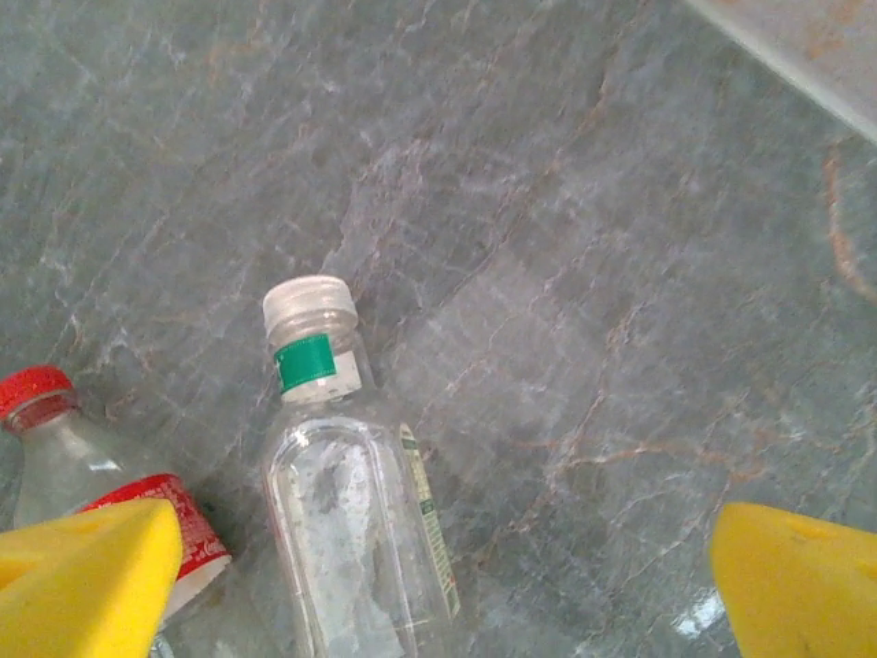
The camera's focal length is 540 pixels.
1. I want to add a text label beside the red label at (x=202, y=547) on its side facing the gripper. Should it go to the left or right of the red label at (x=202, y=547)?
A: left
B: right
B
2. Suppose the picture is mirrored top-to-bottom. Is the white-capped bottle at (x=361, y=544) then to the left or right of the red label at (x=202, y=547)?
A: right
B: left
A
